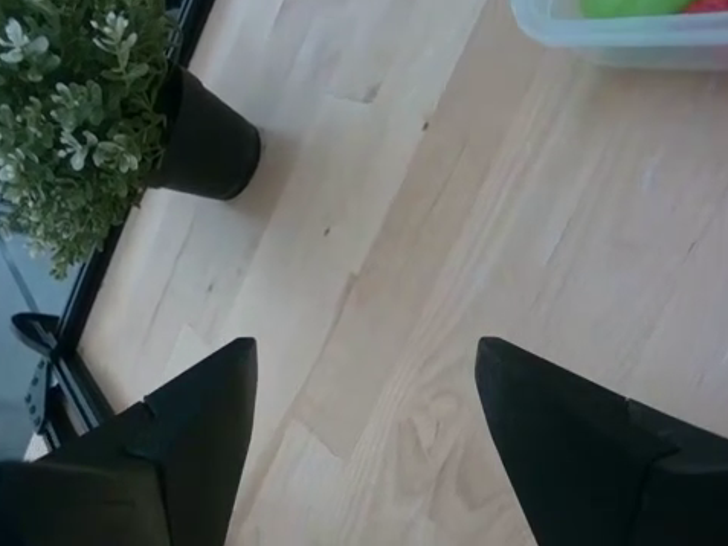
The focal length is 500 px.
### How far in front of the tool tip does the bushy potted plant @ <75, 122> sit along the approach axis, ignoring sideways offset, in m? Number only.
0.145

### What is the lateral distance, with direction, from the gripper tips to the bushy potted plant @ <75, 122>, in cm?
left by 12.8

